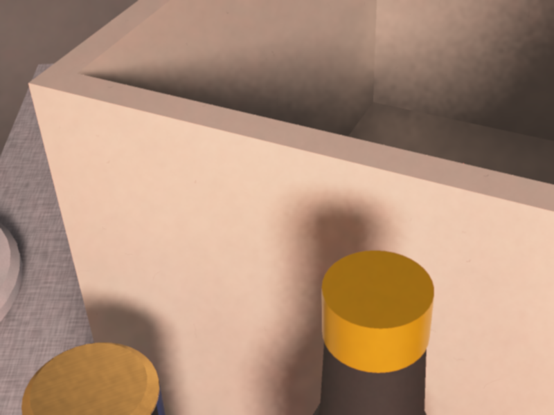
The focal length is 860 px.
Operator: When you look at this picture and think about how far things are from the camera, which would you say is nearer, the spot at x=253, y=361 or the spot at x=57, y=348?
Robot: spot at x=253, y=361
Operator: Would you say the spot at x=426, y=288 lies more than 40 cm from where the camera is?
Robot: No.
Operator: Given 70 cm, is the spot at x=312, y=391 nearer the camera than that?
Robot: Yes.
Operator: What is the depth value of the spot at x=290, y=293 in centimeters? Roughly is fine. Leave out the unit.
Robot: 35
Operator: how about the spot at x=552, y=393, is it farther than 10 cm from the camera
Robot: Yes.
Operator: Estimate how far from the lens the spot at x=205, y=184 is. [centimeters] Roughly is fine. Leave out the unit.
Robot: 33
